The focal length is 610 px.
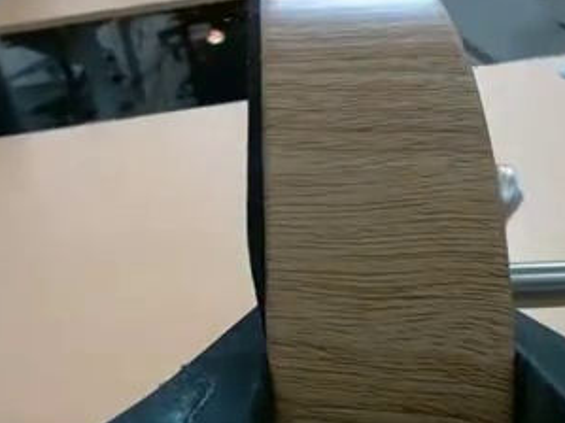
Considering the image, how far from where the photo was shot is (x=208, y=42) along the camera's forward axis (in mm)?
2992

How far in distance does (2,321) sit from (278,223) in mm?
704

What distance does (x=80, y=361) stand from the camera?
0.634 m

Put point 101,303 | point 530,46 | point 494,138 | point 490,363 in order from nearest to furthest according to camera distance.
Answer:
point 490,363, point 101,303, point 494,138, point 530,46

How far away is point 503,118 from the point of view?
96.4cm

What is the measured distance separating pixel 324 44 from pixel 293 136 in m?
0.017

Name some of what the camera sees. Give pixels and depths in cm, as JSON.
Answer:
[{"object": "wooden disc", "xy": [373, 229], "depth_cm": 8.7}]

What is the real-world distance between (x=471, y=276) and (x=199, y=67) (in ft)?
10.165

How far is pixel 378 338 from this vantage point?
0.083m

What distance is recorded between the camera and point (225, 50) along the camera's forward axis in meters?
3.007

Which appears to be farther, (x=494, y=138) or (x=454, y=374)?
(x=494, y=138)

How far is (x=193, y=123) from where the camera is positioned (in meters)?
1.099

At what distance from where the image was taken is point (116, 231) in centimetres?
83.3

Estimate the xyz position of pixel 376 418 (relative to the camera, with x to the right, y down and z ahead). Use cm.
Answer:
(1.3, 2.8, 8.2)

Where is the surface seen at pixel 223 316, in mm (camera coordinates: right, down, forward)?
(-61, 112, 659)

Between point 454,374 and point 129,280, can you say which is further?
point 129,280

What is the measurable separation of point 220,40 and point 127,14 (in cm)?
98.6

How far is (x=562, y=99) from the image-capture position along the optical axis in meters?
0.993
